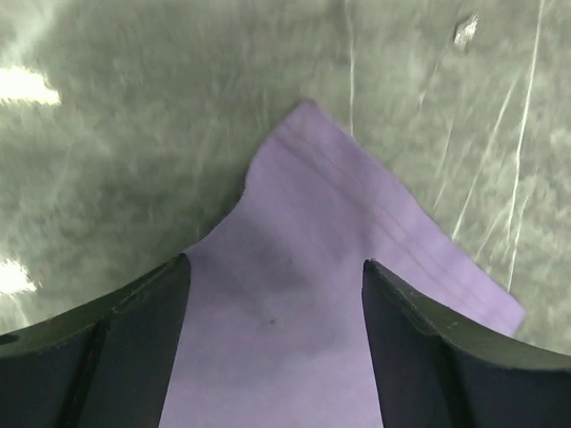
Along the camera's viewing axis, the surface at (128, 291) is 11 cm out.
Relative to the camera, the surface at (325, 135) is deeper than the surface at (448, 313) by 7 cm.
In this image, the depth of the surface at (509, 350) is roughly 7 cm.
Looking through the camera, the surface at (131, 195) is about 14 cm away.
